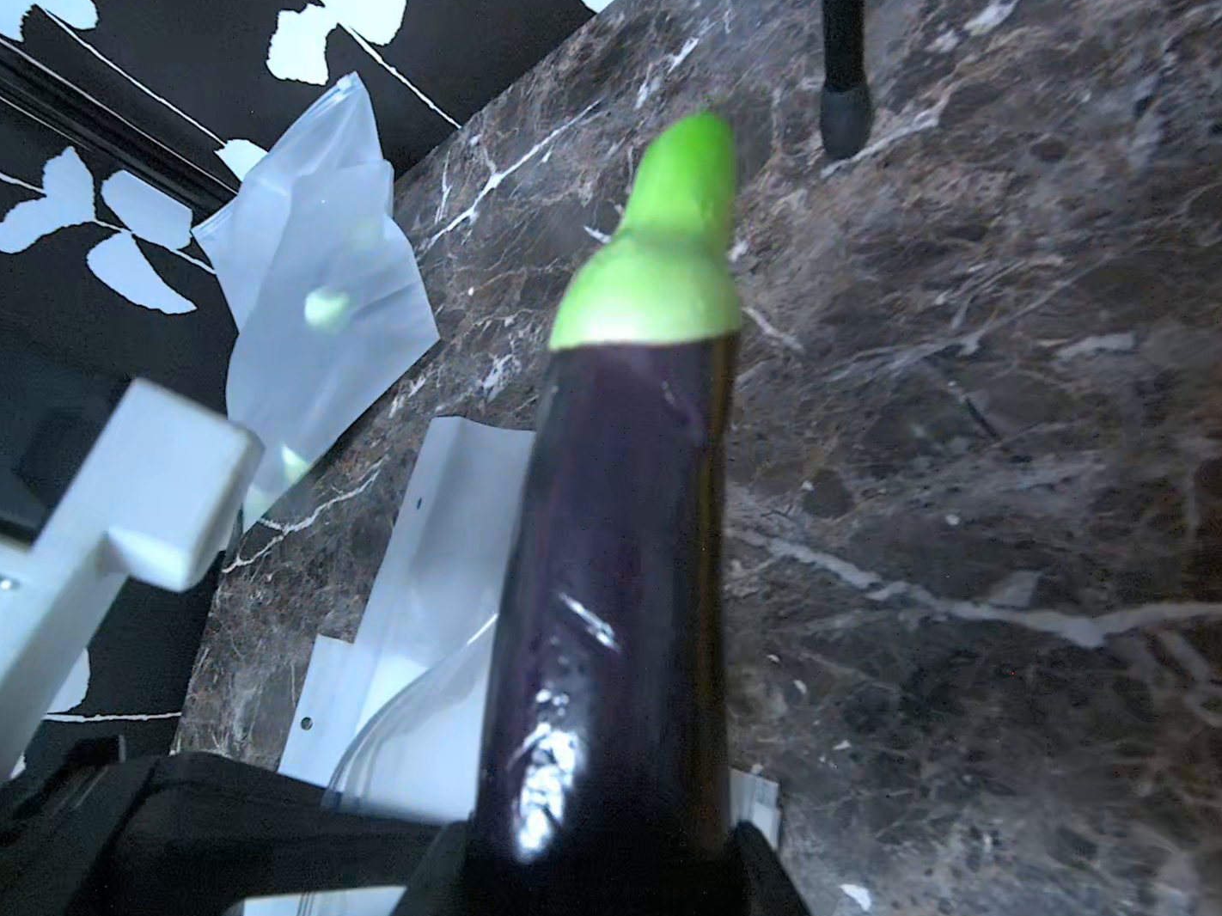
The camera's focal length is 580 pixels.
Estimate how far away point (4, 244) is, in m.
0.513
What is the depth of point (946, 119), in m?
0.207
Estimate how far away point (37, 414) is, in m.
0.092
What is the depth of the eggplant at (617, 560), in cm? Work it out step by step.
Physical span: about 2.6 cm
Endpoints: (511, 558), (720, 563)
Span in the image = sqrt((720 - 511)^2 + (563 - 558)^2) = 209 px
Distance = focal length * physical span / span in the image = 580 * 2.6 / 209 = 7.2 cm
